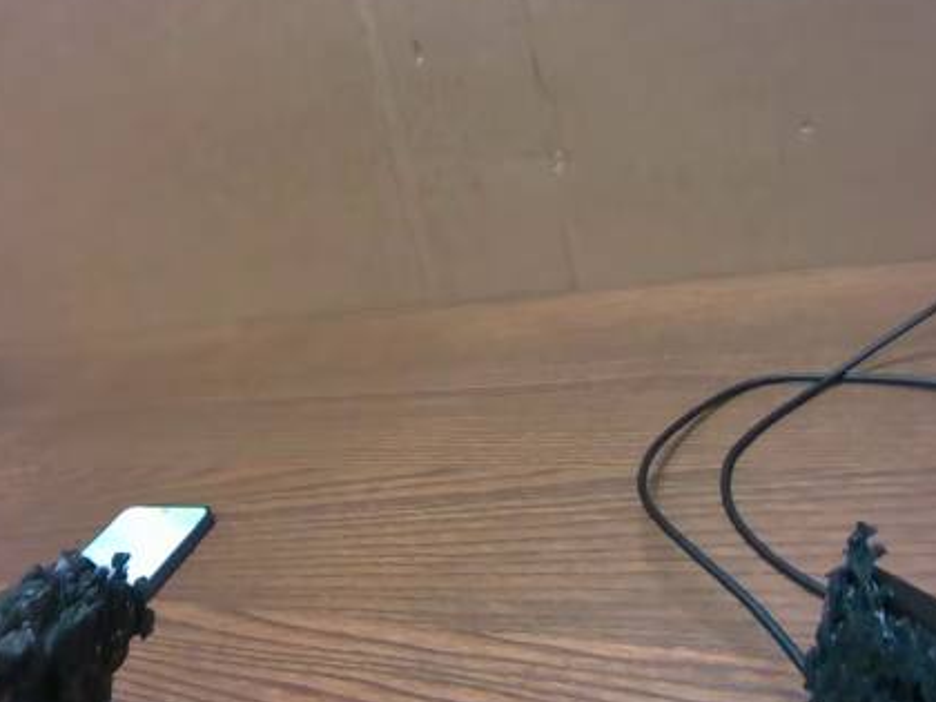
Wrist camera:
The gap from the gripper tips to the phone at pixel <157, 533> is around 0.417 metres.
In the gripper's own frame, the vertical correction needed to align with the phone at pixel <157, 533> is 0.230 metres down.
